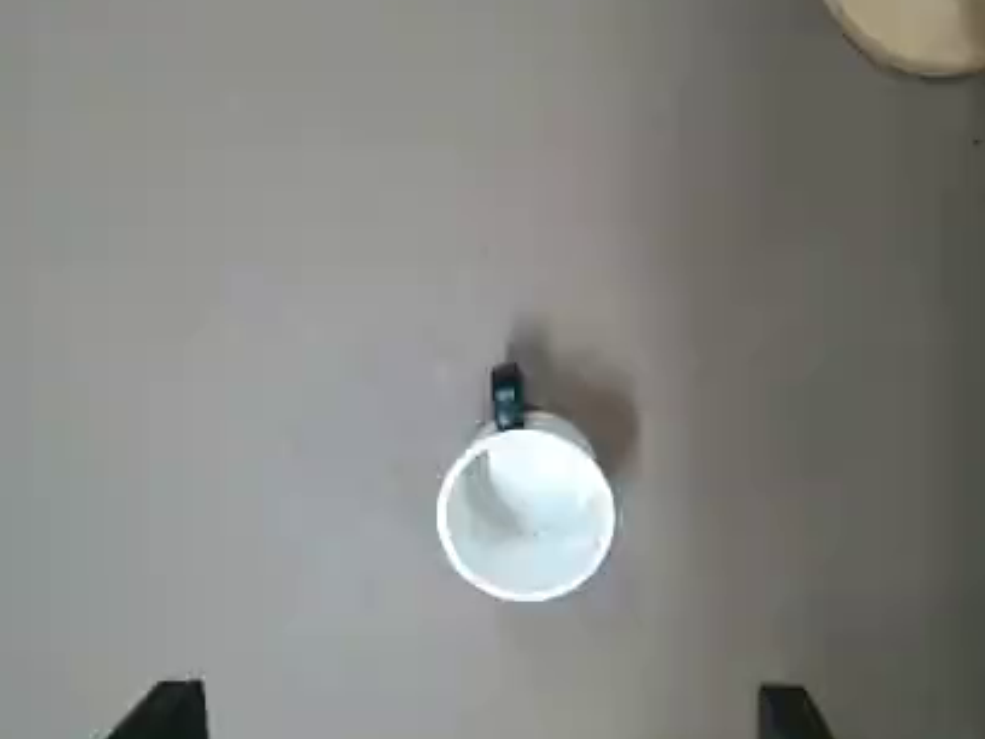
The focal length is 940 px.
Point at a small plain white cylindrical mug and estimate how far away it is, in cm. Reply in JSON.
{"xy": [525, 501], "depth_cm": 59.0}
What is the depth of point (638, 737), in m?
0.620
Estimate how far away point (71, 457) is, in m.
0.590
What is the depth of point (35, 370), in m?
0.580
